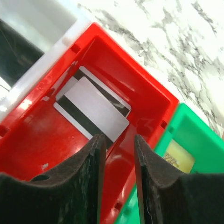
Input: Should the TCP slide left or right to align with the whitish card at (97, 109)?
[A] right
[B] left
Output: [B]
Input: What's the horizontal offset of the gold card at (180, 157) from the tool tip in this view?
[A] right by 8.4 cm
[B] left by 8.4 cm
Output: [A]
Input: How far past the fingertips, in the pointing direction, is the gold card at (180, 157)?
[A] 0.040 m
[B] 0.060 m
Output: [B]
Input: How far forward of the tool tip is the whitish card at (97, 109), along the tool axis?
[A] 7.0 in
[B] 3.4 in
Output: [B]
